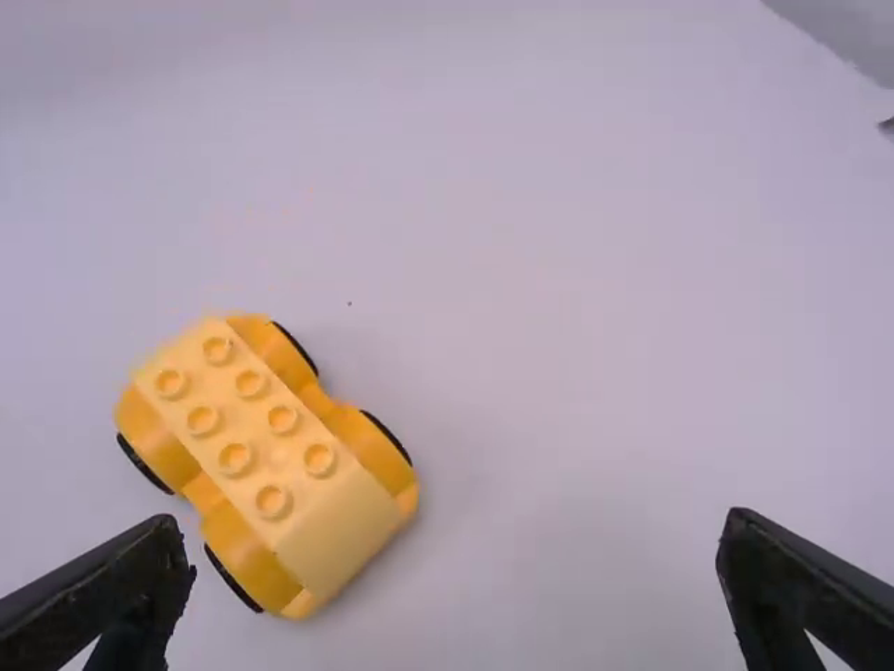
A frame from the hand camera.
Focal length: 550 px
Seen from the camera, the studded yellow block at column 299, row 485 lies at a depth of 147 millimetres.
Lining my fingers up with the studded yellow block at column 299, row 485 takes a sideways move of 41 millimetres left.
